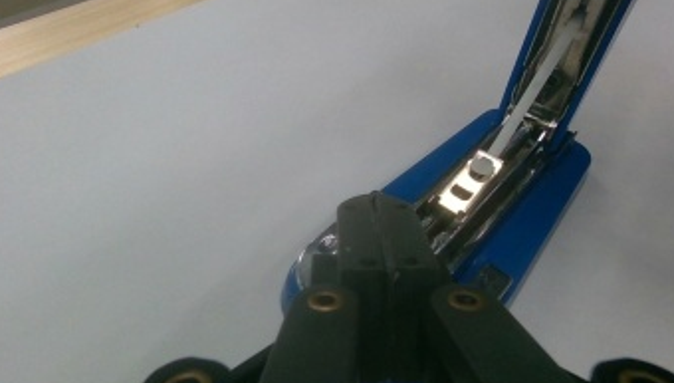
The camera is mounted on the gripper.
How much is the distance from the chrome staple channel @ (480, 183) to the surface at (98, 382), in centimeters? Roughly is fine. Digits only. 13
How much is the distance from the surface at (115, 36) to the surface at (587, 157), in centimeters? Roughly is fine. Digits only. 25
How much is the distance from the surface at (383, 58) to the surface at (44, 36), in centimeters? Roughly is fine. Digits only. 23
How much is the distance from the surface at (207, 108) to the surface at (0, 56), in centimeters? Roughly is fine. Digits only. 17
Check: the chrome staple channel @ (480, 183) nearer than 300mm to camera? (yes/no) yes
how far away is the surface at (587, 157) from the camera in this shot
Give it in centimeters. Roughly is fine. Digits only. 17
